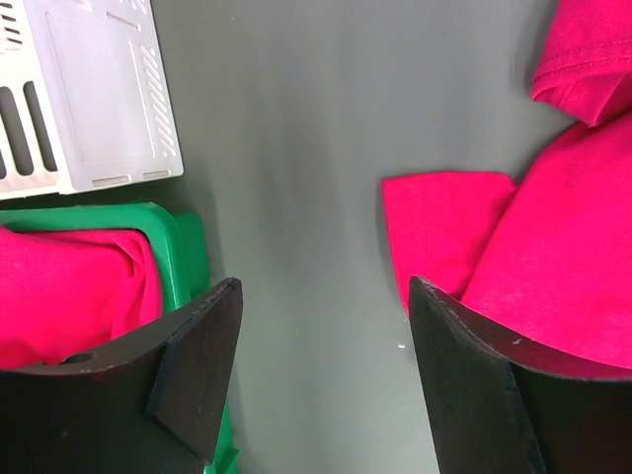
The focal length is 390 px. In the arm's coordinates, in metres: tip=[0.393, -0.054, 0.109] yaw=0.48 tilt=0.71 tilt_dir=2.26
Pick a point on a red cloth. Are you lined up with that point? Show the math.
Red cloth: pixel (82, 288)
Going straight down, the gripper lands at: (351, 243)
Gap right in the image ~ -0.133 m
Gap up in the image ~ -0.015 m
Image right, in the arm's axes = (cos(yaw), sin(yaw)) = (cos(0.48), sin(0.48)) = (0.887, 0.462)
Image up, in the arm's axes = (-sin(yaw), cos(yaw)) = (-0.462, 0.887)
Move = gap right * image right + gap up * image up = -0.133 * (0.887, 0.462) + (-0.015) * (-0.462, 0.887) = (-0.111, -0.075) m
Goal = tip + move = (0.393, -0.054) + (-0.111, -0.075) = (0.282, -0.129) m
Length of the move = sqrt((-0.111)**2 + (-0.075)**2) = 0.134 m
Lined up (within 0.02 m)? 0.134 >= 0.02, so no
